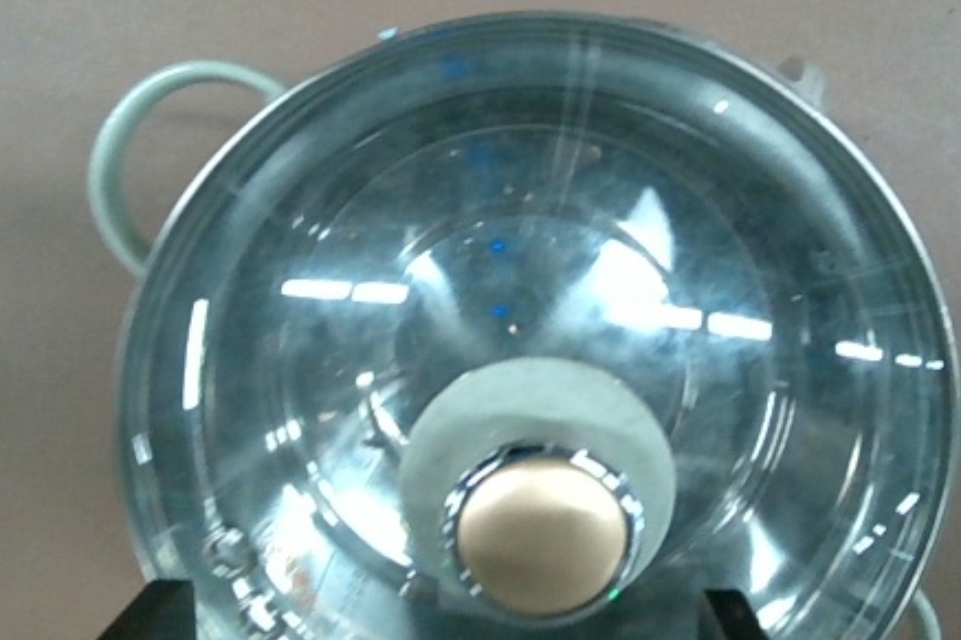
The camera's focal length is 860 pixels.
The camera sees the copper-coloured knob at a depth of 18.3 centimeters.
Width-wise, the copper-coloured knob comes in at 3.7 centimeters.
